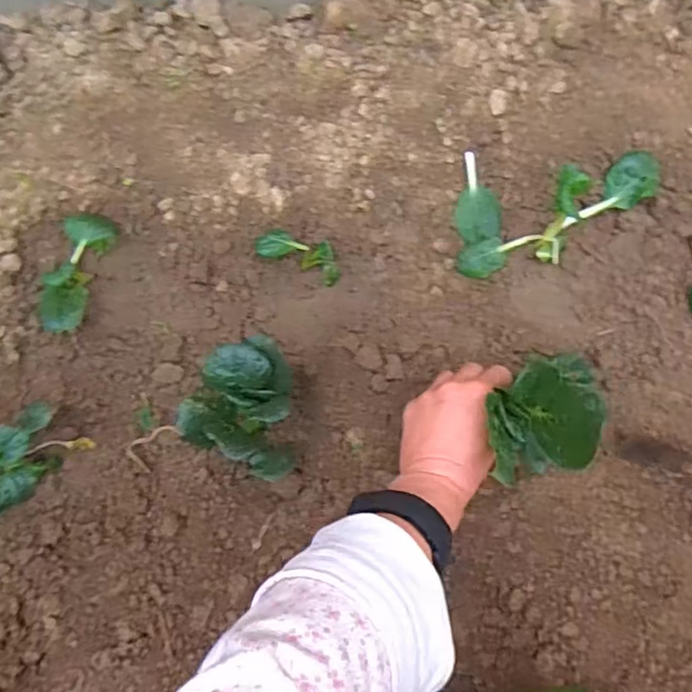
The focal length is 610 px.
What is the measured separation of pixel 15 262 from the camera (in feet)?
1.896

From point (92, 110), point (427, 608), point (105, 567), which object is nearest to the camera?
point (427, 608)

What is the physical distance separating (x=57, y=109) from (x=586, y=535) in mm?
623

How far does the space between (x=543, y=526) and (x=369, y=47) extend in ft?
1.495

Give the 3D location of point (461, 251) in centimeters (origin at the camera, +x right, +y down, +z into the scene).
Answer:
(10.9, -8.9, 57.8)

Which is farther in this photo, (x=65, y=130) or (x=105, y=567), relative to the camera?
(x=65, y=130)

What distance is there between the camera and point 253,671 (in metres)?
0.244

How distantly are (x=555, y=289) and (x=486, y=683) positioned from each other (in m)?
0.346

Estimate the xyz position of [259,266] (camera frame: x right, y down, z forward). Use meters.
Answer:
(-0.083, -0.077, 0.589)

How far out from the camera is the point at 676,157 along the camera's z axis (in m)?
0.572

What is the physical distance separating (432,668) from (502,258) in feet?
1.194

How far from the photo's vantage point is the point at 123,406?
57.6 cm

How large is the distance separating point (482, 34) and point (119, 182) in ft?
1.216

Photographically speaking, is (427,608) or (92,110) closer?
(427,608)

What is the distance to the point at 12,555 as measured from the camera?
0.532 metres

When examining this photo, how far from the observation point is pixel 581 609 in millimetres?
494

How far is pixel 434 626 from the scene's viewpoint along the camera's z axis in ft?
1.061

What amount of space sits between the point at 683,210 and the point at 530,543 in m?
0.338

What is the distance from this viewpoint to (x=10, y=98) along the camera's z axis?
0.588 metres

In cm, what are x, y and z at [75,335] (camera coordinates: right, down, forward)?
(-25.6, -1.0, 57.6)

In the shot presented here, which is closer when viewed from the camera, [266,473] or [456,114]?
[266,473]

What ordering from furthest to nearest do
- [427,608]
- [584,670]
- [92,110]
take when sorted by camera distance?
[92,110]
[584,670]
[427,608]

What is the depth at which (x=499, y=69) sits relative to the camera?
1.849 feet
